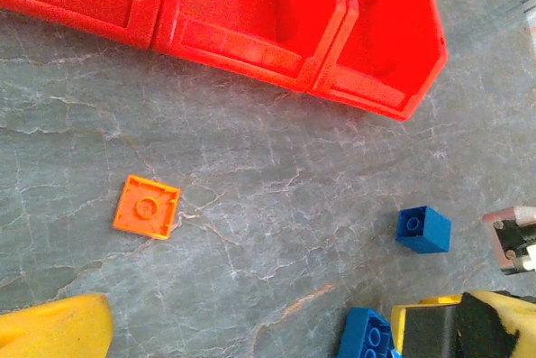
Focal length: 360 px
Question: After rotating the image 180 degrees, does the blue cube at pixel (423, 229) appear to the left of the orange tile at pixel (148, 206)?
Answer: yes

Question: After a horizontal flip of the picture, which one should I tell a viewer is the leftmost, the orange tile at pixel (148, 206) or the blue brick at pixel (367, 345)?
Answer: the blue brick

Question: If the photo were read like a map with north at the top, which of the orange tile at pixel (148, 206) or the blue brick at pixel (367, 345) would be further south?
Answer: the blue brick

